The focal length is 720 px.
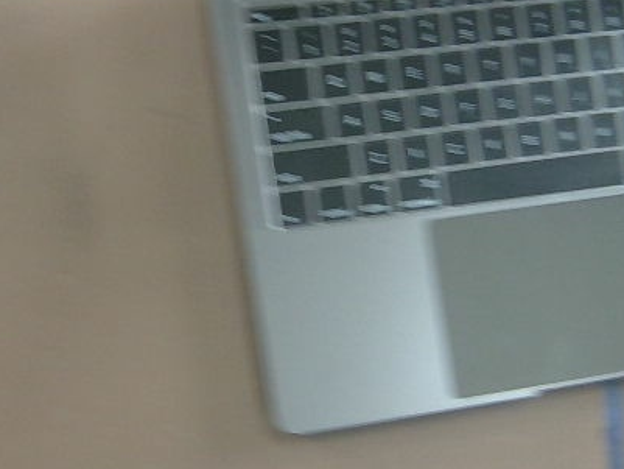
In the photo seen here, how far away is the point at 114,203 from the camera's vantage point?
0.323 metres

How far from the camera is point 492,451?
35.9 centimetres

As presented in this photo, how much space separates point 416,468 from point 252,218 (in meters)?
0.142

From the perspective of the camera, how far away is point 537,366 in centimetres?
35.9

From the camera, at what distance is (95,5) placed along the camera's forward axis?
320 mm

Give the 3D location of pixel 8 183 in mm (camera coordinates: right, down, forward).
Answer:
(-135, -23, 314)

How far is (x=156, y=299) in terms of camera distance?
328mm

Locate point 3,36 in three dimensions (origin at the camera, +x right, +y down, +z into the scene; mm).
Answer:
(-137, -88, 313)

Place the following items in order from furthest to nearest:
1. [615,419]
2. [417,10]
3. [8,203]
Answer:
[615,419] > [417,10] > [8,203]

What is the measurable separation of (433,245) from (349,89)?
0.083m

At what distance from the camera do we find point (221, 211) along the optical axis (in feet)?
1.088

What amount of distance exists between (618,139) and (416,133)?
0.336 ft

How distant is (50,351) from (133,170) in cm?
8.9

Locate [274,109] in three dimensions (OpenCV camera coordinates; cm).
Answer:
(-1.7, -5.7, 33.1)

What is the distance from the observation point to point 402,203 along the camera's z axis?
344 millimetres

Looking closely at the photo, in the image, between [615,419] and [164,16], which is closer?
[164,16]

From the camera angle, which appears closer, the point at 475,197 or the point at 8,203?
the point at 8,203

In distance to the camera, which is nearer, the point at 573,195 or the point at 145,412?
the point at 145,412

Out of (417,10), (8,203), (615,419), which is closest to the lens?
(8,203)

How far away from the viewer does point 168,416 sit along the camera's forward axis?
329 mm

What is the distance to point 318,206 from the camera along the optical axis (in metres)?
0.336

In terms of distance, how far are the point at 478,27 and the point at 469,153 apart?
0.199 feet

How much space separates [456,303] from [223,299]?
0.364ft
